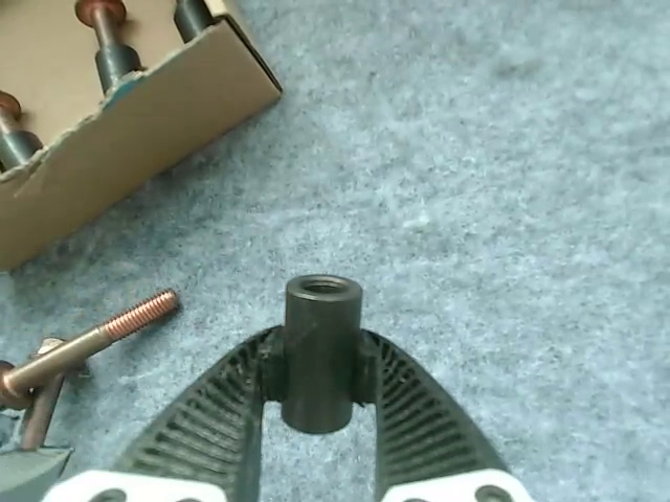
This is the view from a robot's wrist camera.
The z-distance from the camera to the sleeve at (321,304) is 10.7 cm.
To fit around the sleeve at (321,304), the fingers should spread 1.8 cm.
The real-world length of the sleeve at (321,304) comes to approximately 3.9 cm.
